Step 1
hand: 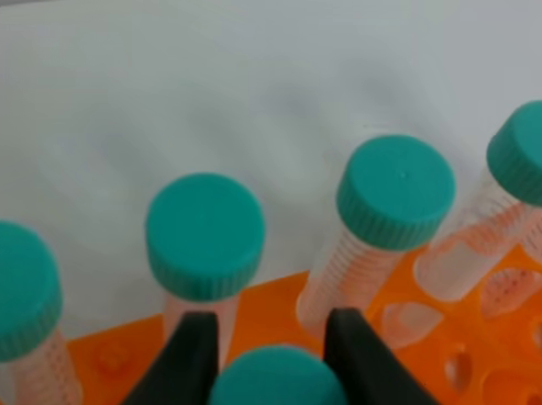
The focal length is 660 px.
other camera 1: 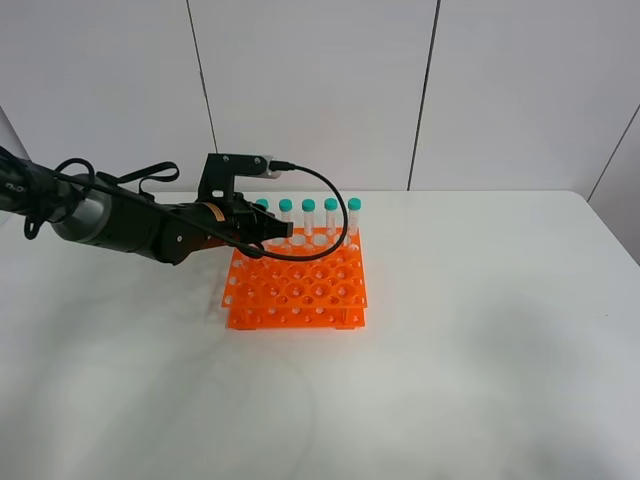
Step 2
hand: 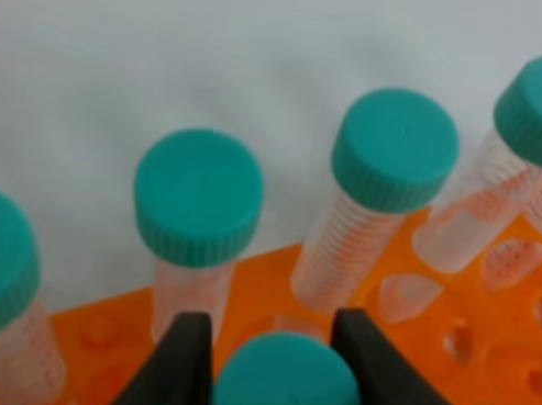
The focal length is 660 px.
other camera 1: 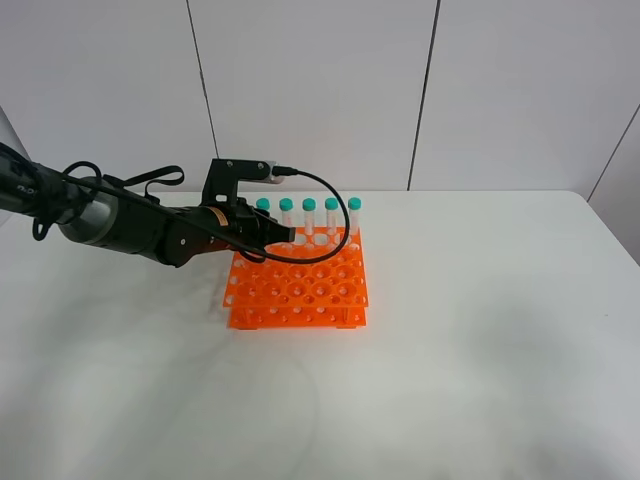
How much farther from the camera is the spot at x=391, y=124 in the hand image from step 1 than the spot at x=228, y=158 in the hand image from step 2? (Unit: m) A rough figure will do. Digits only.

0.18

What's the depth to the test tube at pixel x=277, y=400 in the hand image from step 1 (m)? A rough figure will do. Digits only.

0.10

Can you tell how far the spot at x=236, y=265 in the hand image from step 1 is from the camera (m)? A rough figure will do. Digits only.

0.12

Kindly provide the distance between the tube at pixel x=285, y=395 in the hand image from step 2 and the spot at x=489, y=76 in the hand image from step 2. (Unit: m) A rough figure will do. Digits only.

0.24

